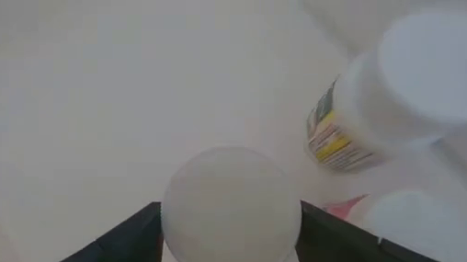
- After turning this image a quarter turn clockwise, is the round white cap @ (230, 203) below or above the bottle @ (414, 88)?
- above
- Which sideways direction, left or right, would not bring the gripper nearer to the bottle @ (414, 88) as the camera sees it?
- left
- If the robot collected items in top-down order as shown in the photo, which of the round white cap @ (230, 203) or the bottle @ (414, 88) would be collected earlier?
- the bottle
